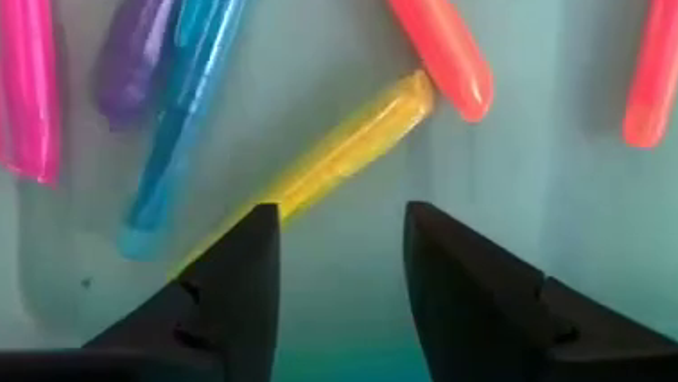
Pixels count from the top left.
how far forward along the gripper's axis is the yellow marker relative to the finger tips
4.5 centimeters.
